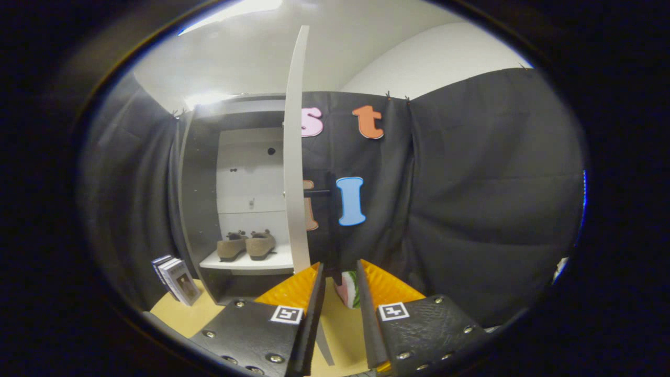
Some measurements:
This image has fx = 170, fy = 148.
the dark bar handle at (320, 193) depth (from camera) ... 37 inches
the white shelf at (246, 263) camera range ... 17 inches
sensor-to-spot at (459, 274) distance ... 24 inches
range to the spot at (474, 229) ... 23 inches
